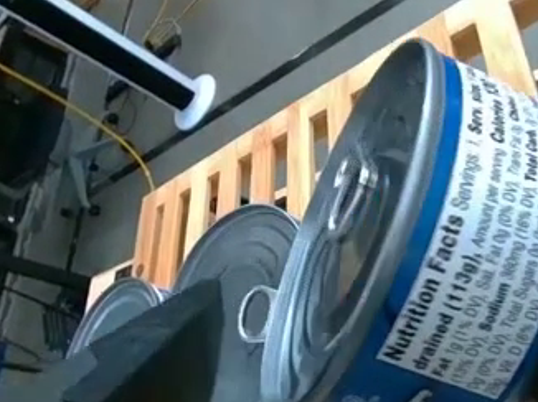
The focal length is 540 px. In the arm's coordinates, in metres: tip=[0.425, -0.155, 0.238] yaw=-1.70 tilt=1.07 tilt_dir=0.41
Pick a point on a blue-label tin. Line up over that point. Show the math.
Blue-label tin: pixel (479, 267)
Going straight down, the gripper lands at: (376, 299)
Error right in the image ≈ 0.029 m
Error up in the image ≈ -0.005 m (measured in the arm's xy plane; from this camera angle, the point appears above the landing spot)
Image right, in the arm's axes = (cos(yaw), sin(yaw)) = (cos(-1.70), sin(-1.70)) = (-0.129, -0.992)
Image up, in the arm's axes = (-sin(yaw), cos(yaw)) = (0.992, -0.129)
Move = error right × image right + error up × image up = 0.029 × (-0.129, -0.992) + (-0.005) × (0.992, -0.129) = (-0.009, -0.028) m
Target = tip + move = (0.425, -0.155) + (-0.009, -0.028) = (0.416, -0.183) m
Length of the move = √((-0.009)² + (-0.028)²) = 0.029 m
Already lined up (within 0.02 m)? 0.029 ≥ 0.02, so no
